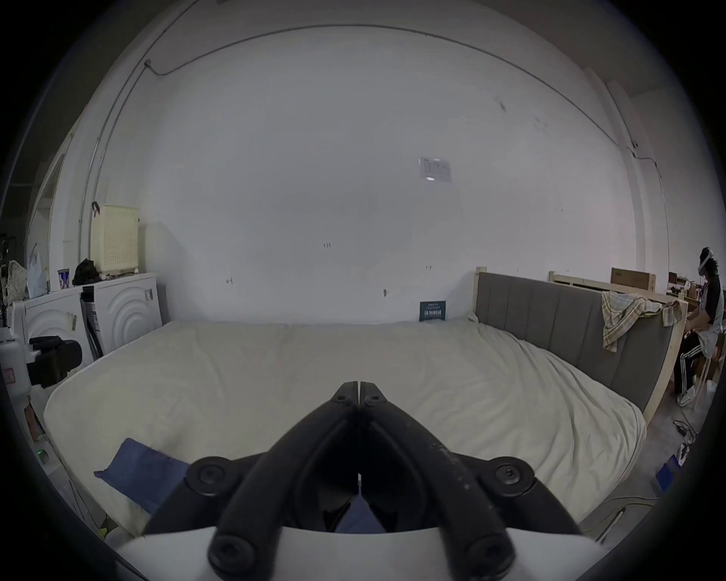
Between pixel [287, 219] and pixel [190, 392], the lens is nearest to pixel [190, 392].
The z-distance from the camera to pixel [235, 436] is thirty-five centimetres.
When pixel [546, 223] and pixel [190, 326] are compared by camera distance, the farther is pixel [546, 223].
Pixel [409, 297] is at a depth of one hundred twenty-eight centimetres.
